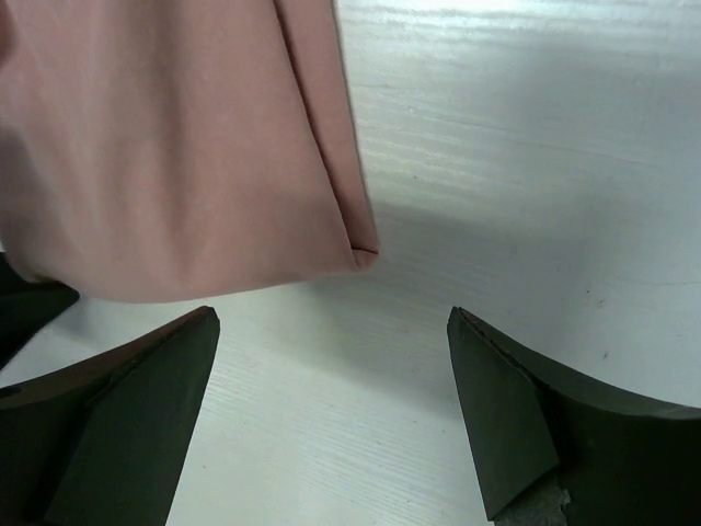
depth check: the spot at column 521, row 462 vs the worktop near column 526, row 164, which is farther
worktop near column 526, row 164
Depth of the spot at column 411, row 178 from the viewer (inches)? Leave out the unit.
6.1
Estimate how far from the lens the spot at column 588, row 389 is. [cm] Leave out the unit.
7.9
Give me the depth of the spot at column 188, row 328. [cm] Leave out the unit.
12.3
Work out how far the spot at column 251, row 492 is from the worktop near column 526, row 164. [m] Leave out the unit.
0.270
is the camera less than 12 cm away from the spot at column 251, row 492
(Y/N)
N
